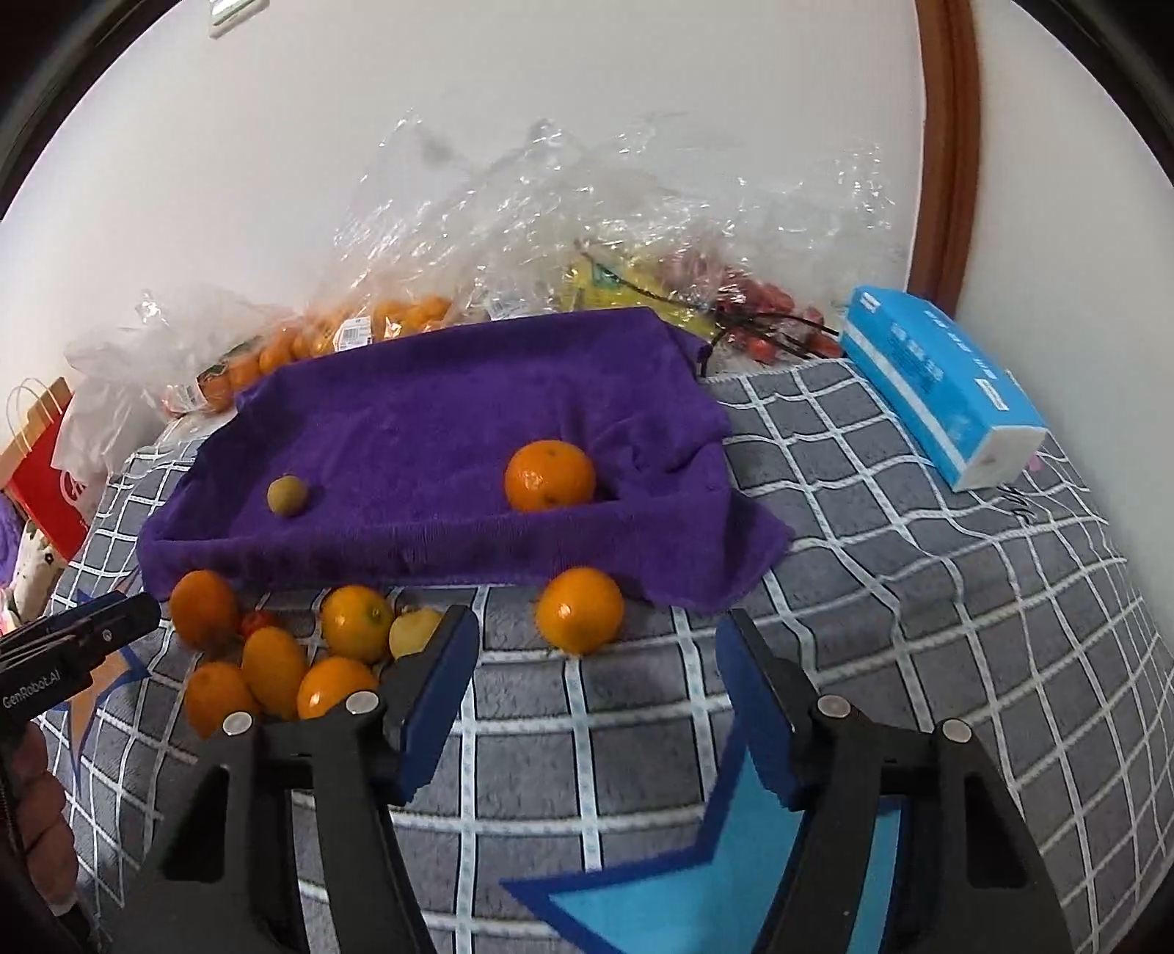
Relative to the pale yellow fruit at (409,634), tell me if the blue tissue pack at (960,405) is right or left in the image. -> Right
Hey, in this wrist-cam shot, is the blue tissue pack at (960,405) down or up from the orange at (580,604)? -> Up
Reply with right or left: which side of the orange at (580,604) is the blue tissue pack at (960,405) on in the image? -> Right
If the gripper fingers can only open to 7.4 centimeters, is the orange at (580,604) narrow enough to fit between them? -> Yes
